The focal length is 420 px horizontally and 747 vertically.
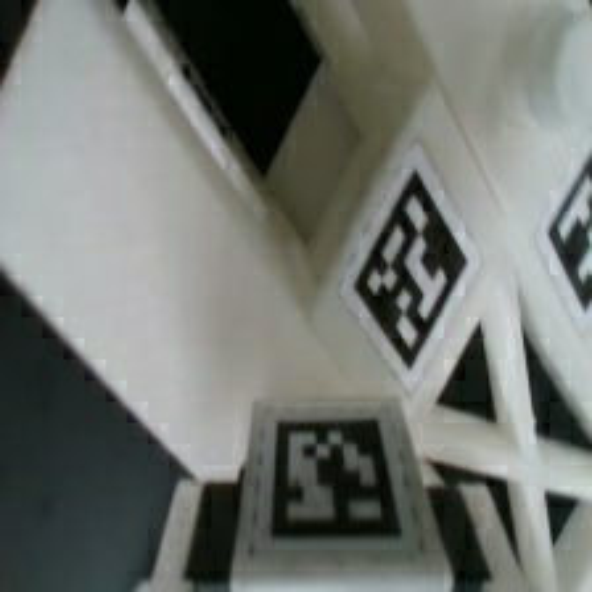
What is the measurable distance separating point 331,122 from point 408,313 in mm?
93

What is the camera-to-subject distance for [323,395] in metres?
0.09

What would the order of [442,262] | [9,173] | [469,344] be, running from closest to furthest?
1. [9,173]
2. [442,262]
3. [469,344]

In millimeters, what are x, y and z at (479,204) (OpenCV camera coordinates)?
(40, -11, 94)

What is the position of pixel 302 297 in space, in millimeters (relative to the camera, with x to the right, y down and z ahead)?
(1, 1, 91)

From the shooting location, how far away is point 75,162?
0.07m

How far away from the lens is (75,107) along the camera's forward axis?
7.3 centimetres

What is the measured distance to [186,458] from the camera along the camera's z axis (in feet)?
0.29

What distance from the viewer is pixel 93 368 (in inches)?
3.24

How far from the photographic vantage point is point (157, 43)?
0.14 meters

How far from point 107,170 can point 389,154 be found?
5.6 cm

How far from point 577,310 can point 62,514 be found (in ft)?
0.67

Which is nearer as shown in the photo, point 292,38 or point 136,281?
point 136,281

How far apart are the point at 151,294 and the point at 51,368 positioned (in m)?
0.12

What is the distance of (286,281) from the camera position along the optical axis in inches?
3.48

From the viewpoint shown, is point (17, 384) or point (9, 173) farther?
point (17, 384)

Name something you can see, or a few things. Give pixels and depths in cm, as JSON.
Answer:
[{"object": "white slab", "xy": [159, 252], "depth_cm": 8.0}]

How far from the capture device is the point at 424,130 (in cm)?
8.9
